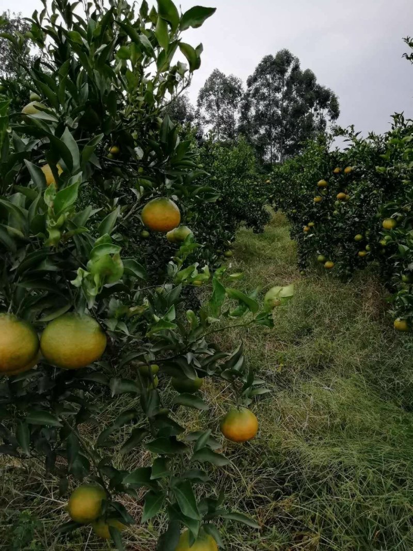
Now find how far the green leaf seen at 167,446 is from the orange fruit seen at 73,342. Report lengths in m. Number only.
0.24
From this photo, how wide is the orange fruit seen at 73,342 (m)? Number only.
0.08
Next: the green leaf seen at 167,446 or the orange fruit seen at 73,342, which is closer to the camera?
orange fruit
